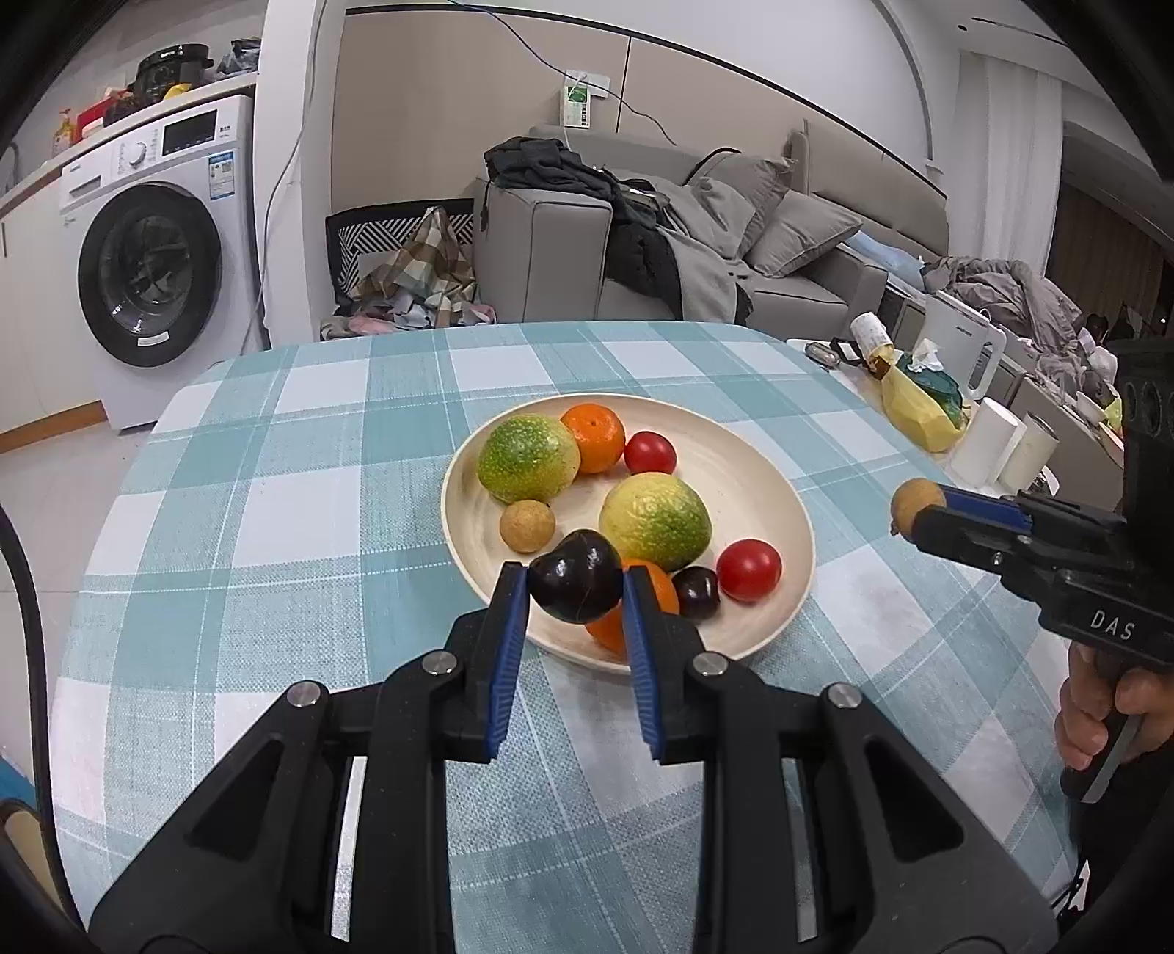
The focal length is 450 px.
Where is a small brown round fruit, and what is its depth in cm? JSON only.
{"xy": [527, 521], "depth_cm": 20.8}
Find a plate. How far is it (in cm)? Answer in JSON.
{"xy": [748, 498], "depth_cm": 26.6}
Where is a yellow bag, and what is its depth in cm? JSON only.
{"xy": [910, 409], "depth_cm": 54.1}
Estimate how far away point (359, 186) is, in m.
1.197
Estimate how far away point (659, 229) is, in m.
1.044
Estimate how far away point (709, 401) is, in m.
0.373
